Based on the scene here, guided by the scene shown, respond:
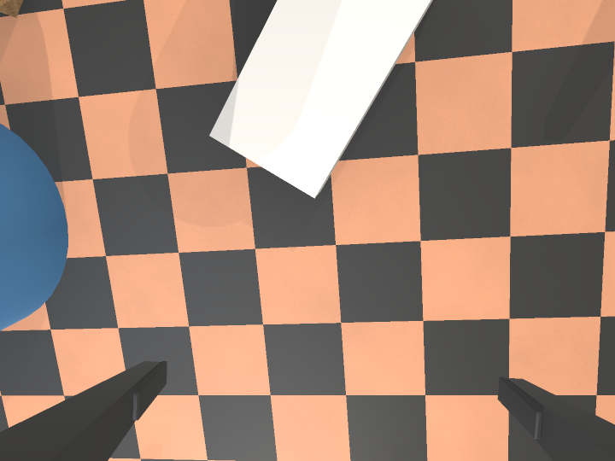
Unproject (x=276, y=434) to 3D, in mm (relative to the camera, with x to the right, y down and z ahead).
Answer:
(-16, 101, 217)

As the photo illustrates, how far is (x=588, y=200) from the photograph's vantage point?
177mm

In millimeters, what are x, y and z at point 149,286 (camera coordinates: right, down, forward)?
(-76, 27, 209)

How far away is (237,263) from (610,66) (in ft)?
0.56

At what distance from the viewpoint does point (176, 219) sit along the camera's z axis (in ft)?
0.66

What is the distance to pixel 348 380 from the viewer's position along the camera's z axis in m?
0.21

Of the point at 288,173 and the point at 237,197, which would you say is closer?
the point at 288,173

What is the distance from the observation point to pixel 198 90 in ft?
0.62

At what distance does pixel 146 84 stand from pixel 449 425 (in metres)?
0.21

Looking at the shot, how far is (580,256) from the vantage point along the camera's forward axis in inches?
7.15

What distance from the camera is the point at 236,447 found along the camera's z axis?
0.22 m

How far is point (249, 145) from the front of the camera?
0.17 meters

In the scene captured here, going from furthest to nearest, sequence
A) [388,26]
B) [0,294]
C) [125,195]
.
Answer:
[125,195] > [0,294] > [388,26]

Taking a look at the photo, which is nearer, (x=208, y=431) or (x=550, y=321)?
(x=550, y=321)

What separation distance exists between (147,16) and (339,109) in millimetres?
96

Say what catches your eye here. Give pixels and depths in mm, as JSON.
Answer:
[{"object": "block", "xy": [313, 83], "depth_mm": 158}]

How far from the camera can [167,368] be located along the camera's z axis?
0.22m

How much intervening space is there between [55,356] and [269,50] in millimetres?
186
